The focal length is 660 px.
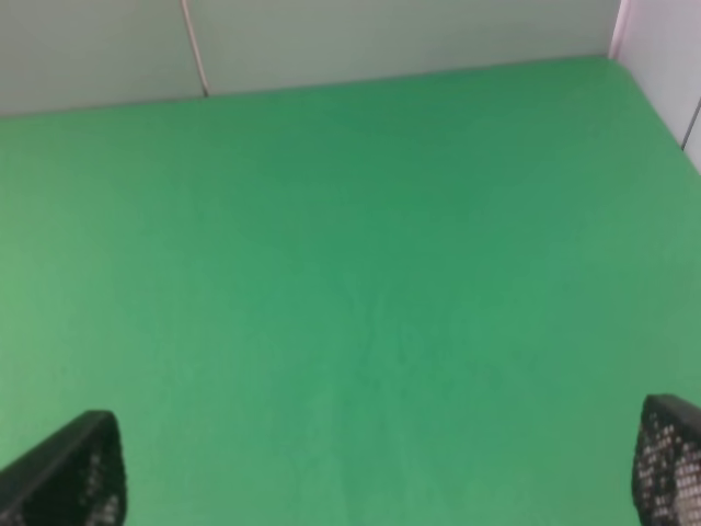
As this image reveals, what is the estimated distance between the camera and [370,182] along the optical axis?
0.557 m

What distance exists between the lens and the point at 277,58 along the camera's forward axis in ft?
2.118

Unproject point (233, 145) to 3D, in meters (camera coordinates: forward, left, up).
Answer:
(0.609, 0.104, 0.113)

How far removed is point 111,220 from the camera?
546 mm

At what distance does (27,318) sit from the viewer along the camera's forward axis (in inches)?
18.76

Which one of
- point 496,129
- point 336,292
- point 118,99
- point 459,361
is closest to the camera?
point 459,361

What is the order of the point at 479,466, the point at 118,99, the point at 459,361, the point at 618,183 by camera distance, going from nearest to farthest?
the point at 479,466 → the point at 459,361 → the point at 618,183 → the point at 118,99

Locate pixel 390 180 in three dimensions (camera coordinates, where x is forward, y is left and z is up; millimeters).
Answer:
(558, -37, 74)

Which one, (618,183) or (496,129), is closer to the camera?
(618,183)

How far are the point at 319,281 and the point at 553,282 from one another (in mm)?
167

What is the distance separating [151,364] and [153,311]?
0.047m

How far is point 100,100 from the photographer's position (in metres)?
0.668

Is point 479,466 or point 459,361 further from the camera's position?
point 459,361

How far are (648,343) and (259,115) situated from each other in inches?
15.86

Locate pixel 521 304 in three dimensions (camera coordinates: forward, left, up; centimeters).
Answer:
(45.5, -12.0, -2.5)

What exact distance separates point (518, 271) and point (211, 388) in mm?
229

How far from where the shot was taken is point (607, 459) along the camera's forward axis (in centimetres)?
37.2

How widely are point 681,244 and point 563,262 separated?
8.7cm

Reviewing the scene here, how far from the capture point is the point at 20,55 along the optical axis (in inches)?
24.74

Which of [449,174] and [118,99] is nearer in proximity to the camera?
[449,174]

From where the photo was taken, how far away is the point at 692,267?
46.7cm

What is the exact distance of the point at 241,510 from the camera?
0.366 metres
